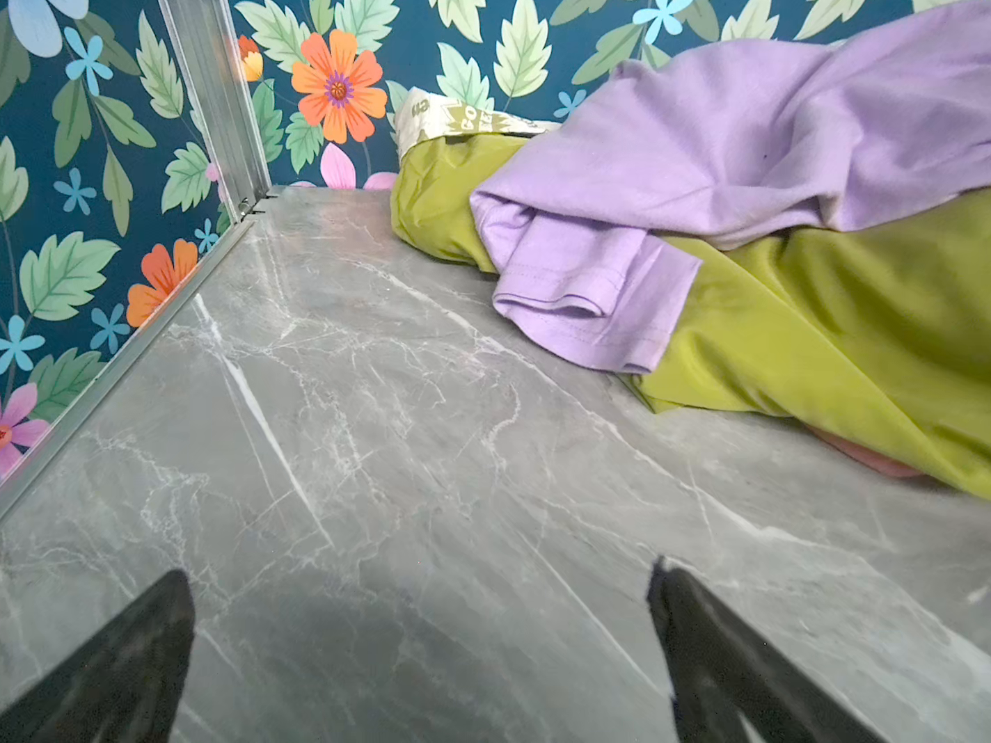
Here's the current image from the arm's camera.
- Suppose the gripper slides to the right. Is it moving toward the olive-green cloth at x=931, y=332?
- Yes
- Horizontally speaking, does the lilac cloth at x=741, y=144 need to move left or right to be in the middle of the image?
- Left
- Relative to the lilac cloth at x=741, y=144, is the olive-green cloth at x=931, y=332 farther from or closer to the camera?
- Closer
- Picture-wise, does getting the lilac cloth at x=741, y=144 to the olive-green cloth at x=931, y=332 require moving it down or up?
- Down
